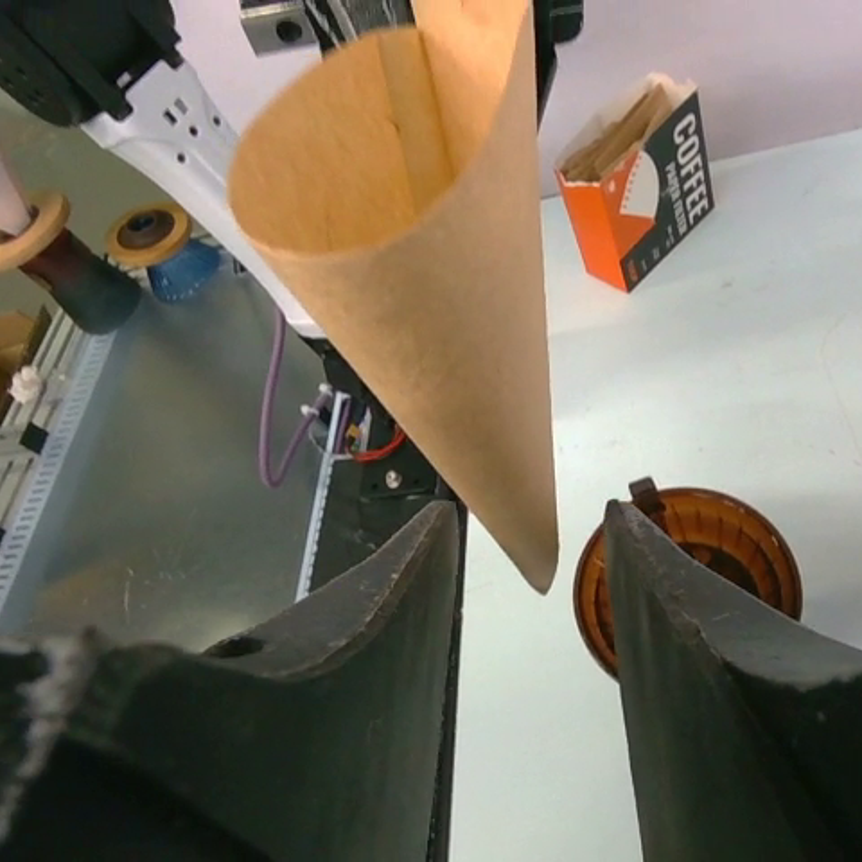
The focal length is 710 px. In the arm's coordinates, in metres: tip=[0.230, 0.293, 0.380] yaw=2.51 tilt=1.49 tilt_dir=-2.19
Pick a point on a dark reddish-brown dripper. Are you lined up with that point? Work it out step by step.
Dark reddish-brown dripper: at (715, 550)
Where the gripper would land if lowered vertically: (680, 773)
Error right in the picture ≈ 0.040 m
Error up in the picture ≈ 0.085 m
Picture right, in the arm's axes = (cos(yaw), sin(yaw)) = (cos(2.51), sin(2.51)) = (-0.807, 0.590)
Picture up, in the arm's axes = (-sin(yaw), cos(yaw)) = (-0.590, -0.807)
Move = error right × picture right + error up × picture up = 0.040 × (-0.807, 0.590) + 0.085 × (-0.590, -0.807) = (-0.082, -0.045) m
Goal = tip + move = (0.230, 0.293) + (-0.082, -0.045) = (0.148, 0.248) m
Length of the move = √((-0.082)² + (-0.045)²) = 0.094 m
Lined up (within 0.02 m)? 0.094 ≥ 0.02, so no
